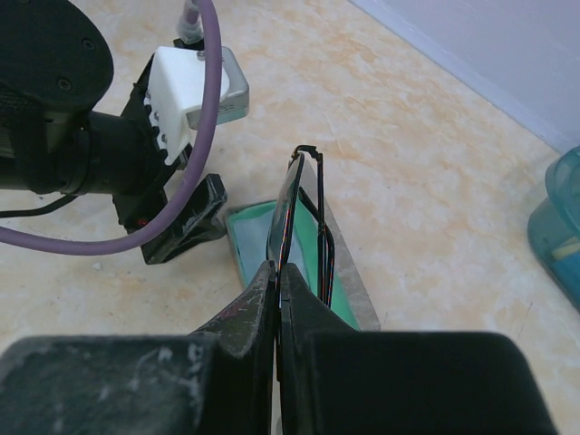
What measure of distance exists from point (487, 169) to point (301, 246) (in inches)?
11.05

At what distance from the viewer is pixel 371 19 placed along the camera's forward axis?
0.570m

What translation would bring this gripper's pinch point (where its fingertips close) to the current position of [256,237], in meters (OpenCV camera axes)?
(-0.030, -0.003, 0.200)

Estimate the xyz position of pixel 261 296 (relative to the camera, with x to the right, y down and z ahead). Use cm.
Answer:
(-0.8, 2.2, 10.2)

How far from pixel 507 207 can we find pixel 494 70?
0.221 m

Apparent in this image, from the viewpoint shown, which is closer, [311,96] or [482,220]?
[482,220]

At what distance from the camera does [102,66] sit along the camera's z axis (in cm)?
16.4

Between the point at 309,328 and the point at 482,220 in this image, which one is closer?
the point at 309,328

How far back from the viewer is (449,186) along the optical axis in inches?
16.81

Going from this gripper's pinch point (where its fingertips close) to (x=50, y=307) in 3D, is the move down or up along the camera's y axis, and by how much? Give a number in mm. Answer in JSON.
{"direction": "down", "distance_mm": 55}

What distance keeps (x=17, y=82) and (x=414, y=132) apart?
42.6cm

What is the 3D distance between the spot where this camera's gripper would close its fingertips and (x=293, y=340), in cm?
7.8

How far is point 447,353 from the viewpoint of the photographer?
33 mm

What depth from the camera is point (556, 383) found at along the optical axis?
13.06 inches

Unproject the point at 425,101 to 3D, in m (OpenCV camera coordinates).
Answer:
(0.190, -0.167, 0.494)

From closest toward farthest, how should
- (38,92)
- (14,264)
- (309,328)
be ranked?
1. (309,328)
2. (38,92)
3. (14,264)

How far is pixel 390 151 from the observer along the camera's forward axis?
44.0cm

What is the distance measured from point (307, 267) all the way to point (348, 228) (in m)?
0.079

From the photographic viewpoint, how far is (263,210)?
358mm

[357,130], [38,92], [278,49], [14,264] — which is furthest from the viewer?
[278,49]

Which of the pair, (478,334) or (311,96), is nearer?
(478,334)

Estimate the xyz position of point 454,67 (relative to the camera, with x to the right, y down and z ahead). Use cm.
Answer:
(25.1, -23.3, 53.6)

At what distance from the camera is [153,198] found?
0.260 metres

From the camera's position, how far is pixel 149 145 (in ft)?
0.803

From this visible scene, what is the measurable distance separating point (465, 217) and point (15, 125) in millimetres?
413

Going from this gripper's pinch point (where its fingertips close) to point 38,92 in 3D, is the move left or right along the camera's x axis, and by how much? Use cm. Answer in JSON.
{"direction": "left", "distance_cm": 9.8}

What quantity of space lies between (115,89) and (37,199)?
0.540 feet
